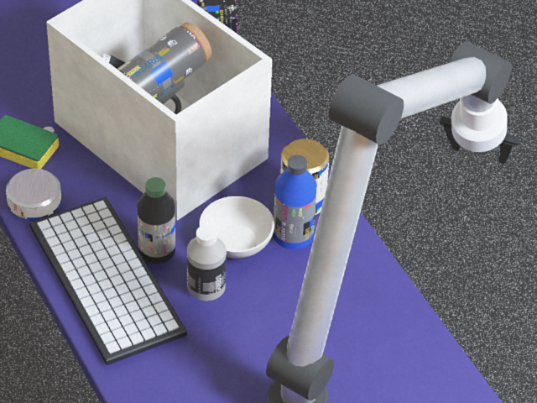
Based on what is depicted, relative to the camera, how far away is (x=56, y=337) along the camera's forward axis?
382.2 cm

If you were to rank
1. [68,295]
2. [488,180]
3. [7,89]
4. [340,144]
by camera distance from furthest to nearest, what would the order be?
[488,180] > [7,89] > [68,295] > [340,144]

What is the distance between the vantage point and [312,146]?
2.790 meters

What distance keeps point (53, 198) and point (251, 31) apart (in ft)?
5.810

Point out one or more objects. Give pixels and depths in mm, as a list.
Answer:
- bowl (240, 224): 2815 mm
- sponge (26, 143): 2891 mm

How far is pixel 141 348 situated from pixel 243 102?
1.378ft

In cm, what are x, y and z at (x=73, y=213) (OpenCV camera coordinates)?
(-30.5, 1.9, 280.5)

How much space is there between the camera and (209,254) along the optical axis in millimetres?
2650

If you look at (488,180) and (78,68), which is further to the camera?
(488,180)

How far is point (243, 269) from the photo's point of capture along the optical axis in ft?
9.057

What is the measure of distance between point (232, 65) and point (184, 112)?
0.631 ft

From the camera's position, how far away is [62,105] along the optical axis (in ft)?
9.558

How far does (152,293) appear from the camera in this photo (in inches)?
106.37

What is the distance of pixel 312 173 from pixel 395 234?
4.316 feet

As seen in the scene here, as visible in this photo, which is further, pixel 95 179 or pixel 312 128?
pixel 312 128

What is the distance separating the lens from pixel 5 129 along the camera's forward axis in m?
2.911

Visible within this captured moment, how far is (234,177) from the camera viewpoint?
287.9cm

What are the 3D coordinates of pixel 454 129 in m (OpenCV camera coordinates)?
(0.277, -0.107, 2.674)
